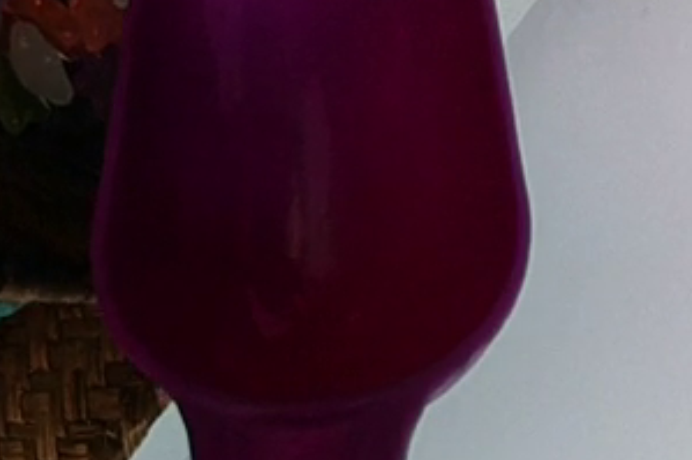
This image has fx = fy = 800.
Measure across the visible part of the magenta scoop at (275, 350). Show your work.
Real size ≈ 4.2 cm
Edge pixels: (126, 350), (480, 350)
Apparent size = 480 − 126 = 354 px
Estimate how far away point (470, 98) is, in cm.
11.1
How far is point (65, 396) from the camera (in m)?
0.199
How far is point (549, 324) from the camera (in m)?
0.400
